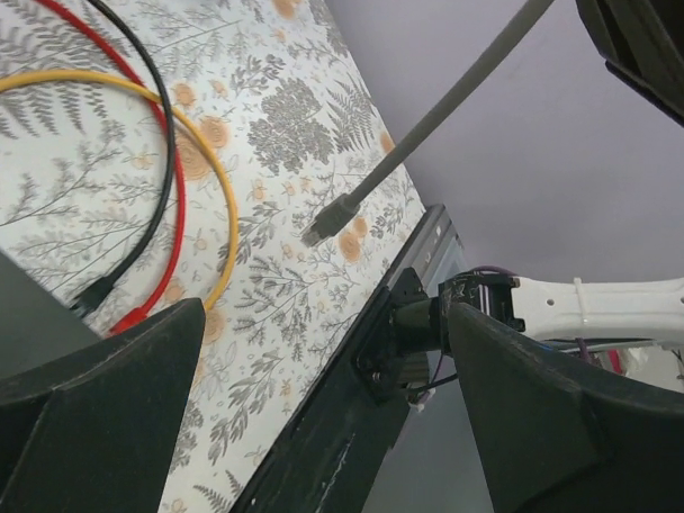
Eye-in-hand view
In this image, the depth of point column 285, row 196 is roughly 45.0 centimetres.
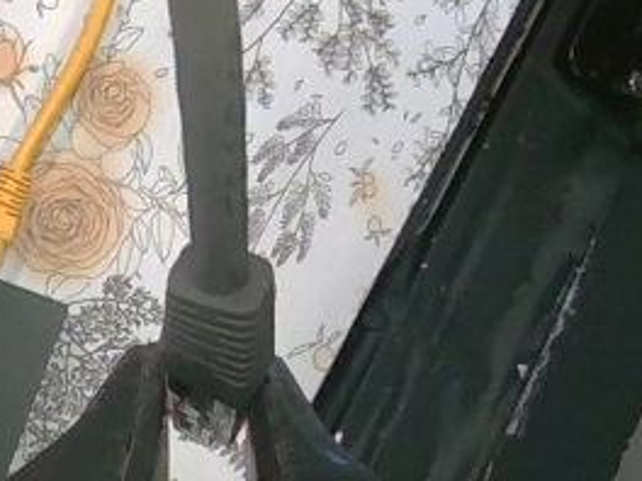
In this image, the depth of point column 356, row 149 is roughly 35.1 centimetres.
